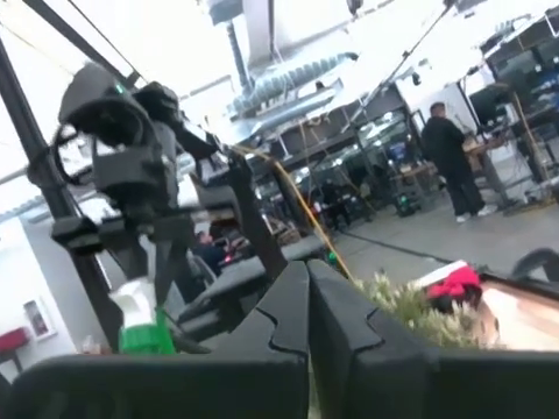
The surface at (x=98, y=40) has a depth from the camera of 3.2 metres.
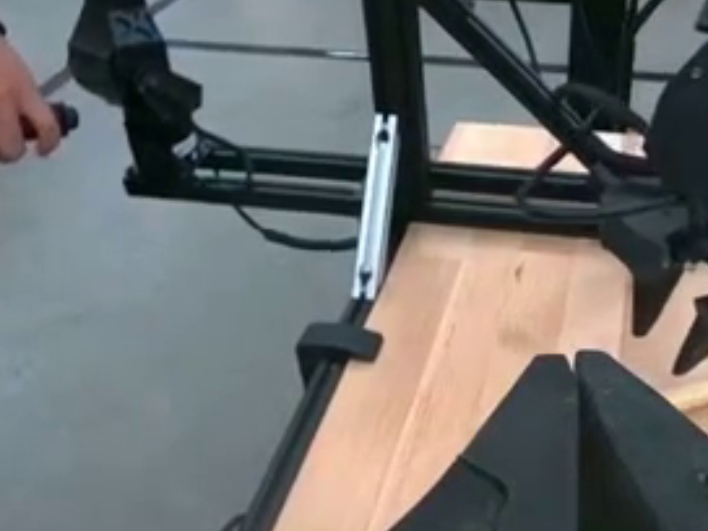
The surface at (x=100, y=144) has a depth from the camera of 2.8 metres.
